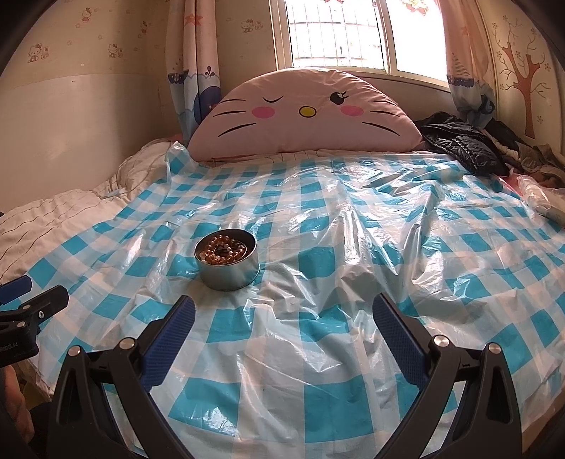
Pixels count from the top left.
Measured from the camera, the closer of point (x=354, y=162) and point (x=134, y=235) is point (x=134, y=235).
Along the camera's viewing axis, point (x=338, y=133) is eight hundred fifty-one millimetres out.
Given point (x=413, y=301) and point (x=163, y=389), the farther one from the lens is point (x=413, y=301).
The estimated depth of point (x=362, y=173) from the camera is six hundred seventy-seven millimetres.
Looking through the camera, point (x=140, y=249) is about three hundred ninety-seven millimetres away.
